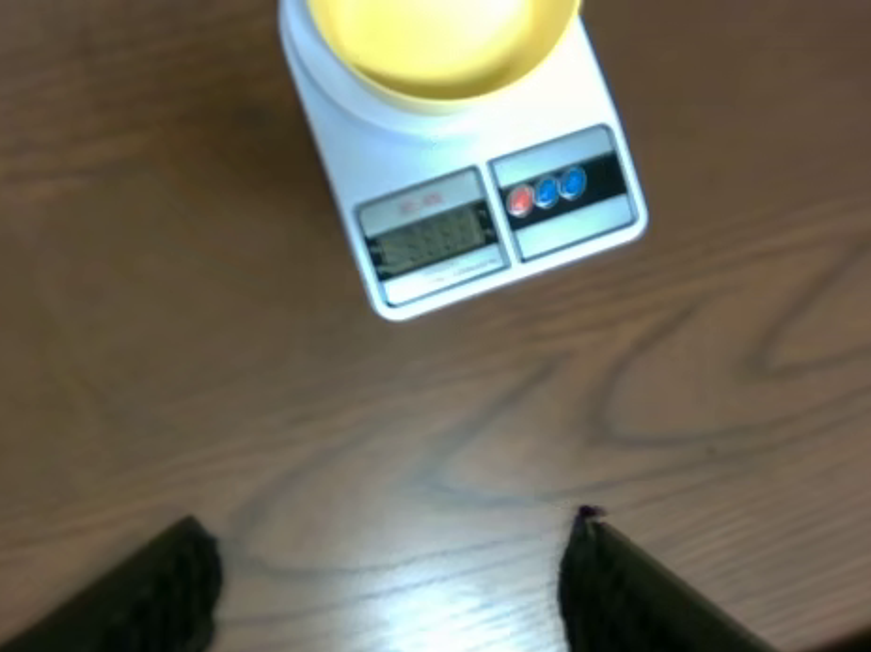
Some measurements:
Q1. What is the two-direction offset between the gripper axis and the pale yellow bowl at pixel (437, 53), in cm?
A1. right: 2.1 centimeters and up: 6.7 centimeters

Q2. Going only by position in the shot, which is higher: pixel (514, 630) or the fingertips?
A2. the fingertips

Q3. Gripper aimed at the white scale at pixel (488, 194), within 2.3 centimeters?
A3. no

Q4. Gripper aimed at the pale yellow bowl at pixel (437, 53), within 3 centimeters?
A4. no

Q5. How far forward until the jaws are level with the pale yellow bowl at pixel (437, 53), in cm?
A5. 25.4 centimeters

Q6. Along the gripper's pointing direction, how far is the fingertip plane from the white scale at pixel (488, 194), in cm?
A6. 24.4 centimeters

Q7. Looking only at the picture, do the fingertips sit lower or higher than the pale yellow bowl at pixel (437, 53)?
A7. lower

